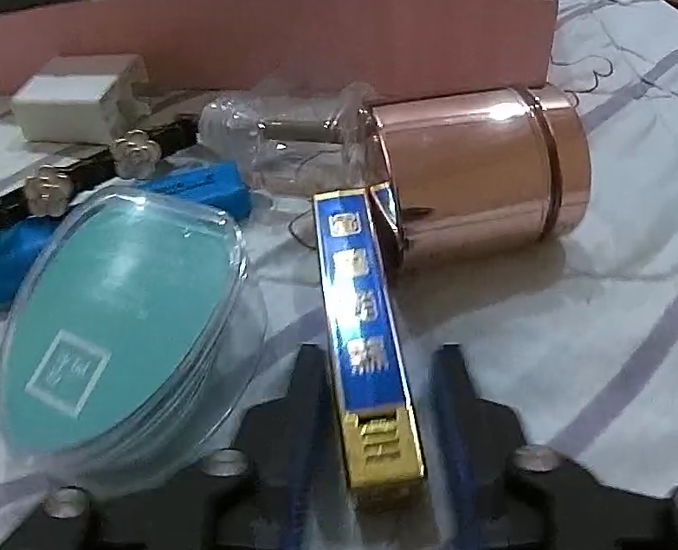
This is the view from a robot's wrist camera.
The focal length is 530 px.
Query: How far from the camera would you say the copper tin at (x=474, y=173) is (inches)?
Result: Estimated at 4.6 in.
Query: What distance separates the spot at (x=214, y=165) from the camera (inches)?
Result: Maybe 6.4 in.
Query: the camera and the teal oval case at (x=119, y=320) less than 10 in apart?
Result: yep
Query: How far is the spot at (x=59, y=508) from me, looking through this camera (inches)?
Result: It's roughly 2.6 in from the lens.
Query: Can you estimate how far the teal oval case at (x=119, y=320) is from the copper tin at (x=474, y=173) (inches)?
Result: The distance is about 3.3 in.
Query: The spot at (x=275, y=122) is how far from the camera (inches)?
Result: It's roughly 6.5 in from the lens.
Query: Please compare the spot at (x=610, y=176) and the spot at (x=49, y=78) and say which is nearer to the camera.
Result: The spot at (x=610, y=176) is closer.
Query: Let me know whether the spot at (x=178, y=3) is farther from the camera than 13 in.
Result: nope
